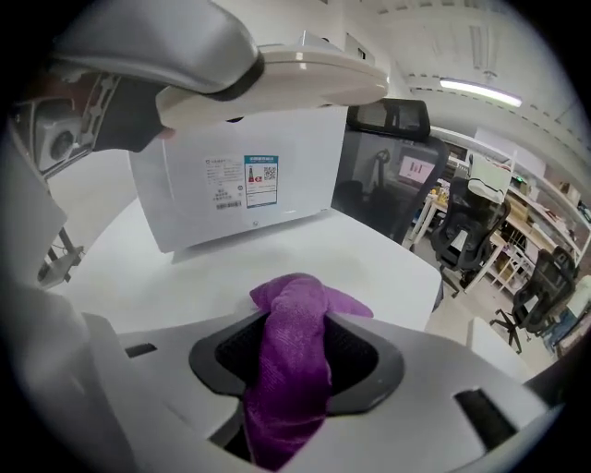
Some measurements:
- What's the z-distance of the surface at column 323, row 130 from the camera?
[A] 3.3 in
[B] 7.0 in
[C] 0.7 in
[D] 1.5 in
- [B] 7.0 in
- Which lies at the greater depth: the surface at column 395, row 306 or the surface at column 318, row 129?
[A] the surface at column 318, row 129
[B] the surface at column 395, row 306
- [A] the surface at column 318, row 129
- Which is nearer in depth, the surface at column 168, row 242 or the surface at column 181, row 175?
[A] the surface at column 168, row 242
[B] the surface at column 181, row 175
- [B] the surface at column 181, row 175
